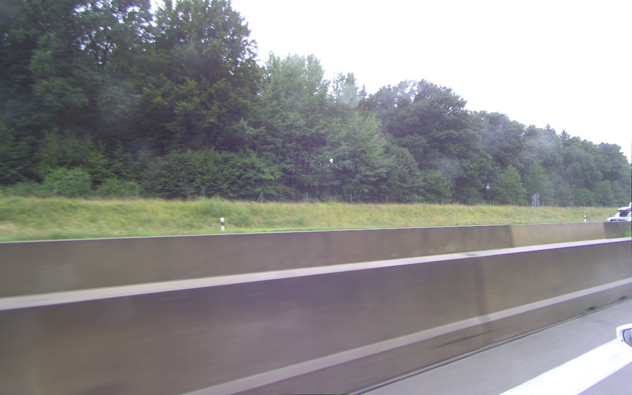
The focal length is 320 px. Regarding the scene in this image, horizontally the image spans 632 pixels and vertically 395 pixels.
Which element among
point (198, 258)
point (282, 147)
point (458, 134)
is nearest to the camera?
point (198, 258)

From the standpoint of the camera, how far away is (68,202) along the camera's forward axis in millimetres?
21919

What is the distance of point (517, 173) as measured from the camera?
67.5m

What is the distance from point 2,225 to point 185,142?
75.6 feet

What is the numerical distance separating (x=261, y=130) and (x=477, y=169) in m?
41.7

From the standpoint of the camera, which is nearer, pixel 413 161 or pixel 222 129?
pixel 222 129

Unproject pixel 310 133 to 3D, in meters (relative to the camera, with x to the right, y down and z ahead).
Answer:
(-1.13, -8.77, 44.27)

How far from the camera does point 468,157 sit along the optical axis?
61.8 metres

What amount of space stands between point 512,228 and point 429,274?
7539mm

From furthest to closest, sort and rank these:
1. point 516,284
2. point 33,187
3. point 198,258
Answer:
point 33,187
point 198,258
point 516,284

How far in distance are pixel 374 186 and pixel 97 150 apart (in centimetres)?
3573

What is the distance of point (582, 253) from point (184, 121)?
132 feet

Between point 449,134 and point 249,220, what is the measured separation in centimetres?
4770

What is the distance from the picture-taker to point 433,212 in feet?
125

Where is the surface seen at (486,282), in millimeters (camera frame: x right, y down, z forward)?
(1861, 884, 3600)

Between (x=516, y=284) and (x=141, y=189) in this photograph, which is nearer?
(x=516, y=284)

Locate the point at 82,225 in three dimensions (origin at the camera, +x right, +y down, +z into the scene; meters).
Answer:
(-14.80, 1.57, 20.30)

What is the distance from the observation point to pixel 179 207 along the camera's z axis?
2529cm

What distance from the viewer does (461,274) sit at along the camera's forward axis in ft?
11.1

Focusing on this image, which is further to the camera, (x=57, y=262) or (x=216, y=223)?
(x=216, y=223)

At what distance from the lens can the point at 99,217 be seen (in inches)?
849

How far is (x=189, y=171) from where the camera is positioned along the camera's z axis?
35.8 m

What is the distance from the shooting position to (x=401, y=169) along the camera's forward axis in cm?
5212
